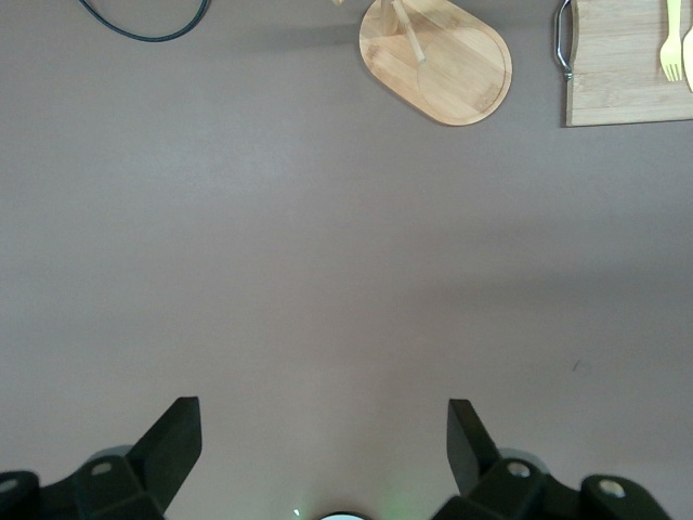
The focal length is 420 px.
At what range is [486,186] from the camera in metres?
0.60

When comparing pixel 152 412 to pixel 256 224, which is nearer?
pixel 256 224

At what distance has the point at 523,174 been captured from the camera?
1.964ft

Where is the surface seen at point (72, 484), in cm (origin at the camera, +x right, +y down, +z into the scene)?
(-6.8, 5.4, 10.1)

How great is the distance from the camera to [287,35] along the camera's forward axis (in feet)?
1.88

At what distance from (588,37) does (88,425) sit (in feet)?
3.12

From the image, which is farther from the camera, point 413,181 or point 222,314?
point 222,314

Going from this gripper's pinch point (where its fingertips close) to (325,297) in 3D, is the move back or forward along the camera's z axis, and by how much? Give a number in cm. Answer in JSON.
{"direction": "forward", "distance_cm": 47.6}

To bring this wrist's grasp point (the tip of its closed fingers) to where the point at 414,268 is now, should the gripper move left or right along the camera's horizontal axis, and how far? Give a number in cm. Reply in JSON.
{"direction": "right", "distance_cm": 10.6}

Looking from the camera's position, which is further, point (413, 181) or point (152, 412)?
point (152, 412)

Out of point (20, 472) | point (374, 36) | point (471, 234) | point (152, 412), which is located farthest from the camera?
point (152, 412)

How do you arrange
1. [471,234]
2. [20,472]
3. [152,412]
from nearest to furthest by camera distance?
[20,472] < [471,234] < [152,412]

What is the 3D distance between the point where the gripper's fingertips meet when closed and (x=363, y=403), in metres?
0.53

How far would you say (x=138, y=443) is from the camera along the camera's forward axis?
11.9 cm

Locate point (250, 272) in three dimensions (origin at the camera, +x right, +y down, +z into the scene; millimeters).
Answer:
(-151, 12, 638)

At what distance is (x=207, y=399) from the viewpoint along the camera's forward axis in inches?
26.71

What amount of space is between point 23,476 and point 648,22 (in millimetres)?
739

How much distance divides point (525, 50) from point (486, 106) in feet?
0.30

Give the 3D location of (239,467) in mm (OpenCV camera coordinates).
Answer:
(-185, 340, 699)

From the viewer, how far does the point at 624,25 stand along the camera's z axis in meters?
0.54

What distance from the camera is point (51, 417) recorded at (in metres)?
0.69

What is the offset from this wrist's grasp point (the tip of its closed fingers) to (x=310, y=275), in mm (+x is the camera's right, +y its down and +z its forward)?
(-50, -46, 471)

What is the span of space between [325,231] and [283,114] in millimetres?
176

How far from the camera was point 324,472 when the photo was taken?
0.70 meters

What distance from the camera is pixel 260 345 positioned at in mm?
658

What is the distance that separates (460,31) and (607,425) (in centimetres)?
63.5

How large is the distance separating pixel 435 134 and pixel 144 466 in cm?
56.3
